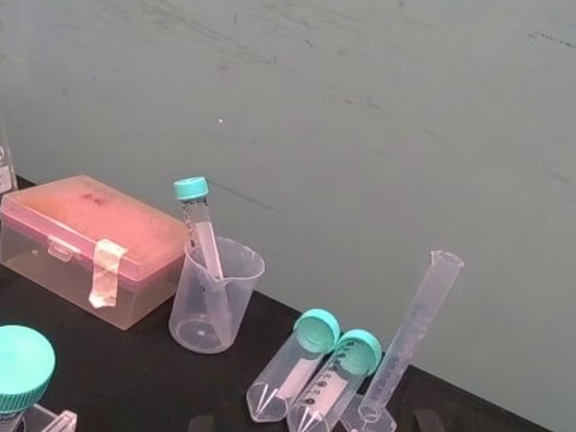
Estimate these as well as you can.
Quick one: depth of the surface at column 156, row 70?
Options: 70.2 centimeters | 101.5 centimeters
70.2 centimeters
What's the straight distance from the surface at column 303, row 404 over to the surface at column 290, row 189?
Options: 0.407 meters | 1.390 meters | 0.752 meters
0.407 meters
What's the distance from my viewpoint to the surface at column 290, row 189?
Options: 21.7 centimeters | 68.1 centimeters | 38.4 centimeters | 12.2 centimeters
68.1 centimeters
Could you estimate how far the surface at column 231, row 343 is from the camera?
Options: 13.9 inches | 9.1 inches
13.9 inches
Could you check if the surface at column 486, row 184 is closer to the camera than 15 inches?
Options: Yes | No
No
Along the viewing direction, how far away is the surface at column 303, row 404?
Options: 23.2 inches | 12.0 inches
12.0 inches
